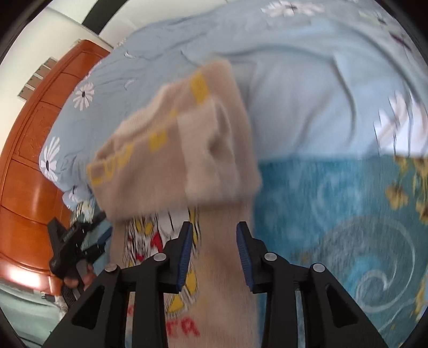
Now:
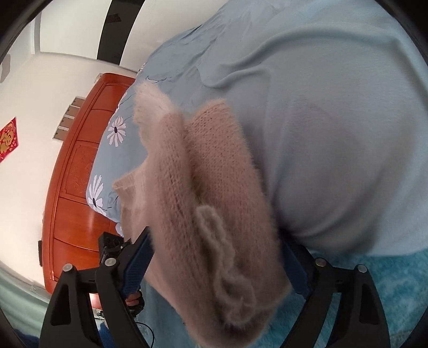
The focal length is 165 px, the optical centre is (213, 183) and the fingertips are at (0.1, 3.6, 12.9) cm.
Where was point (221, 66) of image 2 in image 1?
[214, 52]
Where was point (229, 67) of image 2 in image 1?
[221, 54]
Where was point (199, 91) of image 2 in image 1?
[186, 68]
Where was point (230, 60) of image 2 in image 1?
[223, 50]
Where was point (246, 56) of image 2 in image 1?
[238, 50]
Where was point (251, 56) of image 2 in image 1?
[242, 51]
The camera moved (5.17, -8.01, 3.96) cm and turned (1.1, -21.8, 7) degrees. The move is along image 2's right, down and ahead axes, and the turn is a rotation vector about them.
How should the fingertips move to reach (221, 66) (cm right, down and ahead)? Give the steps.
Match in image 1: (214, 52)
Lens distortion: too large to triangulate
Estimated depth ≈ 19.7 cm
Right of the camera ≈ 1.1 cm
Down from the camera ≈ -17.3 cm
From the fingertips = (right, down, depth) - fingertips = (1.1, -17.3, 19.7) - (0.1, 3.6, 12.9) = (1.0, -20.9, 6.8) cm
Is that point where the fingertips would close? no
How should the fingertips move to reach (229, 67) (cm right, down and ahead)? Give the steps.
Match in image 1: (221, 54)
Lens distortion: too large to triangulate
Estimated depth ≈ 17.6 cm
Right of the camera ≈ 2.1 cm
Down from the camera ≈ -15.3 cm
From the fingertips = (right, down, depth) - fingertips = (2.1, -15.3, 17.6) - (0.1, 3.6, 12.9) = (2.0, -18.9, 4.7) cm
Is that point where the fingertips would close? no
